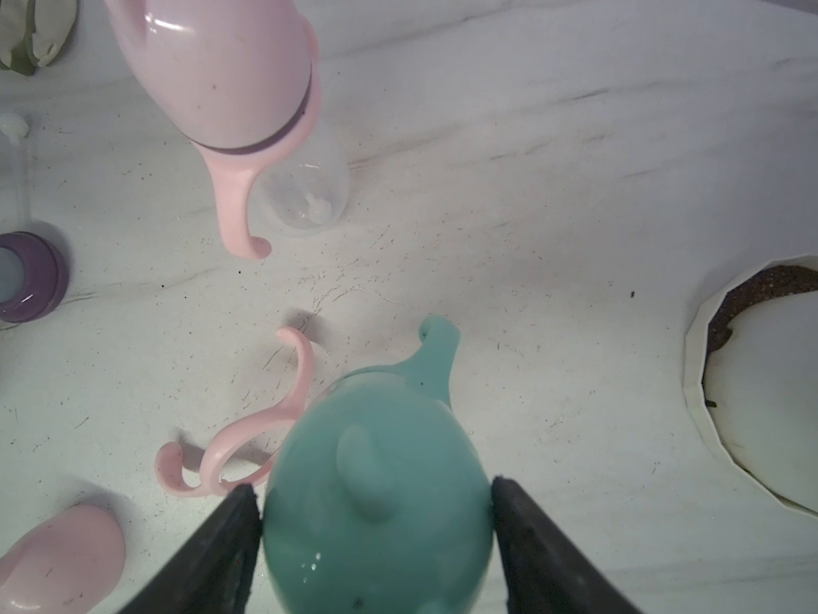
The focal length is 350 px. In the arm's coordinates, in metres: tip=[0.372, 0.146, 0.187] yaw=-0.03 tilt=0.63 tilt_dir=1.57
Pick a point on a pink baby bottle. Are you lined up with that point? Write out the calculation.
Pink baby bottle: pixel (221, 59)
Where the gripper would land if lowered vertically: (375, 501)
Offset right in the picture ≈ -0.053 m
Offset up in the picture ≈ 0.128 m
Picture right, in the arm's axes = (cos(yaw), sin(yaw)) = (cos(-0.03), sin(-0.03)) = (1.000, -0.030)
Picture up, in the arm's axes = (-sin(yaw), cos(yaw)) = (0.030, 1.000)
Move = offset right × picture right + offset up × picture up = -0.053 × (1.000, -0.030) + 0.128 × (0.030, 1.000) = (-0.049, 0.130) m
Goal = tip + move = (0.372, 0.146) + (-0.049, 0.130) = (0.323, 0.276) m
Length of the move = √((-0.049)² + 0.130²) = 0.139 m
Lined up (within 0.02 m)? 0.139 ≥ 0.02, so no
